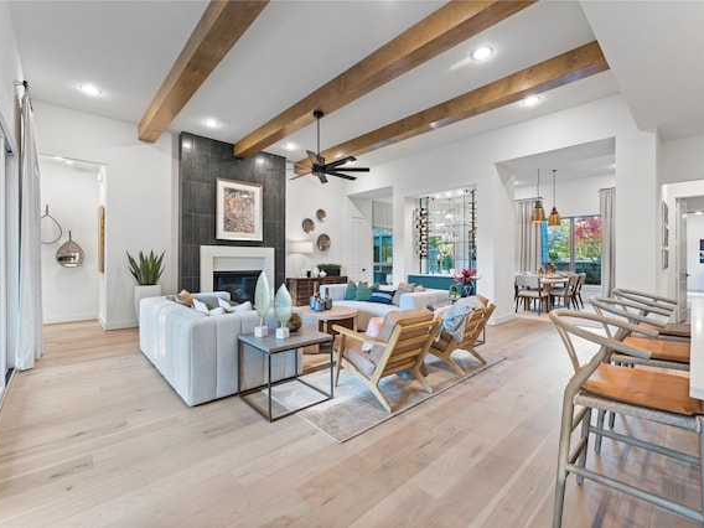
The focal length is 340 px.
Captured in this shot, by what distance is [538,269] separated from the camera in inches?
354

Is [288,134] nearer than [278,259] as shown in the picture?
Yes

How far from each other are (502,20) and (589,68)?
1.36m

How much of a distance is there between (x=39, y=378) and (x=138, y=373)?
0.88 meters

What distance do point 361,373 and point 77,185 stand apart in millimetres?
6611

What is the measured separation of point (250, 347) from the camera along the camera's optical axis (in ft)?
9.77

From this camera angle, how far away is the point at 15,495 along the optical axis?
1.76 m

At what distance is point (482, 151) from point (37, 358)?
23.1 ft

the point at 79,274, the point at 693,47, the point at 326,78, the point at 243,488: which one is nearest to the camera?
the point at 243,488

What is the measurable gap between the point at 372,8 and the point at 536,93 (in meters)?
2.31

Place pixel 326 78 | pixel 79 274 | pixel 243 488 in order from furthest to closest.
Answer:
1. pixel 79 274
2. pixel 326 78
3. pixel 243 488

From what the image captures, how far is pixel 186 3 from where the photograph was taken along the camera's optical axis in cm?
303

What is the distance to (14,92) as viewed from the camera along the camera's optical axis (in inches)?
134

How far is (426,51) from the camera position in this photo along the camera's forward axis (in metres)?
3.19

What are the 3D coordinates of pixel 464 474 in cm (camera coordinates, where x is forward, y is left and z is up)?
(187, -63, -117)

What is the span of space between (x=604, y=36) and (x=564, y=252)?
306 inches

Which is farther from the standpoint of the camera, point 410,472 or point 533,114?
point 533,114

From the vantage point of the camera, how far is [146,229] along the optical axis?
5.93 metres

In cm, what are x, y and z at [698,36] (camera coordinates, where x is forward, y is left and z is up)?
(236, -248, 163)

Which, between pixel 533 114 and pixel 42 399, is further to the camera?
pixel 533 114

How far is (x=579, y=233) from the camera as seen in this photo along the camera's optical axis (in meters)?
8.77

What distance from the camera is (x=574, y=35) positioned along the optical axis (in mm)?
3290

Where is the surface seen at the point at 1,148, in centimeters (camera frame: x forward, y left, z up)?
(304, 307, 102)
